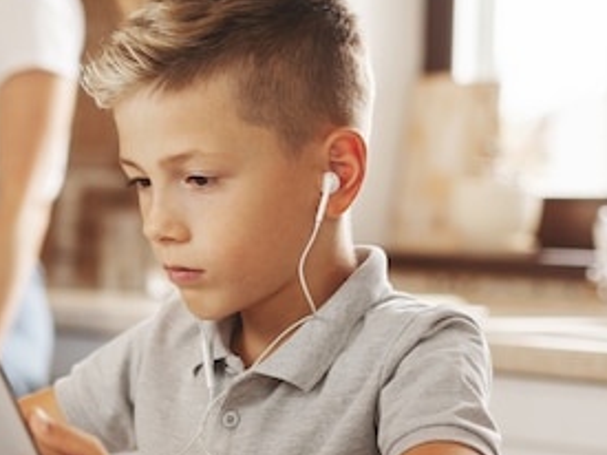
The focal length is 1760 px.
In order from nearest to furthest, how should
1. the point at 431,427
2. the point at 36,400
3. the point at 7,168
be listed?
the point at 431,427 → the point at 36,400 → the point at 7,168

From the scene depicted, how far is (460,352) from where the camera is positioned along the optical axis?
3.82ft

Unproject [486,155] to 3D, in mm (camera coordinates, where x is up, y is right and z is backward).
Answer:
(127, 323, -3157)

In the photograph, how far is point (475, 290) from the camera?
3.05 m

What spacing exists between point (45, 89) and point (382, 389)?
3.29 ft

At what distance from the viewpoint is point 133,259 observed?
10.7 feet

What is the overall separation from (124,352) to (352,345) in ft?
0.80

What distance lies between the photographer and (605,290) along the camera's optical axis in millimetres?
2734

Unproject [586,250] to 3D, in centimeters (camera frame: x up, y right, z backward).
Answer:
(-4, 48, -305)

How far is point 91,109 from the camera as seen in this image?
3597mm

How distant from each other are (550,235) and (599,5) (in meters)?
0.41

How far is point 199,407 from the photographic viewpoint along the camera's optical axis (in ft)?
4.32

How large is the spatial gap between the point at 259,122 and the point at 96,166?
2427 millimetres

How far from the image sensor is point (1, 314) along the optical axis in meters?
2.11

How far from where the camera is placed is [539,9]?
3.24 metres

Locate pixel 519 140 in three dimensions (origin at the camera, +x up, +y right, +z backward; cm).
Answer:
(16, 38, -318)

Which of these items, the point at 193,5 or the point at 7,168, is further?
the point at 7,168

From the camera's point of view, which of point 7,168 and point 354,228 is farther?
point 354,228

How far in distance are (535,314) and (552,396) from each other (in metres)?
0.69

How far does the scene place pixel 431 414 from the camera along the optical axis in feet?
3.65

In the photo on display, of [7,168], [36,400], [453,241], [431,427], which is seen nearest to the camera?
[431,427]

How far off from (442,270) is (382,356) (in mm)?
1889
